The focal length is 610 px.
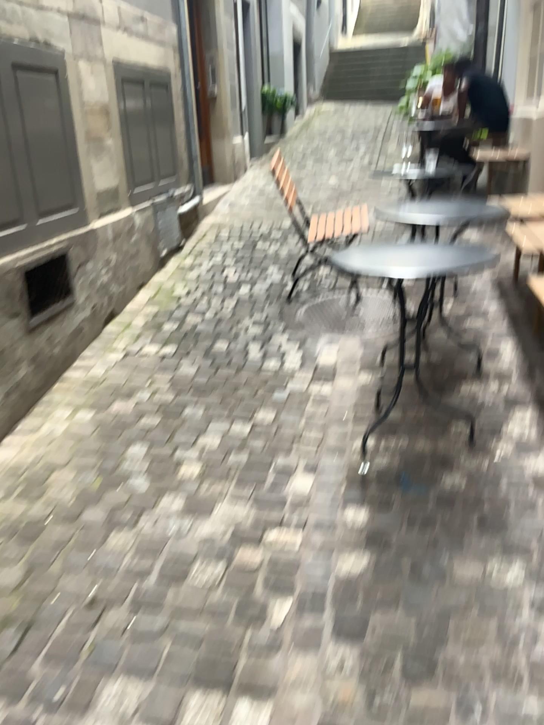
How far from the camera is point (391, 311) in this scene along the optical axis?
154 inches

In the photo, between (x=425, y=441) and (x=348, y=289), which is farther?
(x=348, y=289)

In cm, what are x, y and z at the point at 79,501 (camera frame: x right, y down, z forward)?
(-70, 54, 222)

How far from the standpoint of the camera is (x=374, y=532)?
2.05m

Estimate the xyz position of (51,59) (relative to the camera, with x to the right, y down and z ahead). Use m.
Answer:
(-1.04, -1.40, 2.89)

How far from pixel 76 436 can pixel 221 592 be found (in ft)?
3.52

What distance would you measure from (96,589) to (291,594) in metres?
0.59

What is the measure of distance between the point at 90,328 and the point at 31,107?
3.83 feet

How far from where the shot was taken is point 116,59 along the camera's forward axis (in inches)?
145

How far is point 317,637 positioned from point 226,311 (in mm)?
2439

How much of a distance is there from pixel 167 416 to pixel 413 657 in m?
1.51

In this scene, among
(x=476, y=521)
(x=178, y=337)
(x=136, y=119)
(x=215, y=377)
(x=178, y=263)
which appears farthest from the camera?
(x=178, y=263)

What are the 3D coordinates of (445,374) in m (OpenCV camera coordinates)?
(0.86, 0.09, 2.99)

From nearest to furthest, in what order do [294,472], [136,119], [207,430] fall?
[294,472], [207,430], [136,119]

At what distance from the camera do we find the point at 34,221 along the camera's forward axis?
2779 millimetres

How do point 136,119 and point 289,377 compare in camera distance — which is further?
point 136,119

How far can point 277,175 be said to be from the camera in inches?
145

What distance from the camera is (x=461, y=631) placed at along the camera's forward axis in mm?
1656

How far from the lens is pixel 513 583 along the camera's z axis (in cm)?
178

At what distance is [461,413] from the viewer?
8.68 feet

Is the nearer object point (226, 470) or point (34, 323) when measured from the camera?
point (226, 470)

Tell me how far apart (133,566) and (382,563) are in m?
0.79

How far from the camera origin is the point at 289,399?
9.48ft
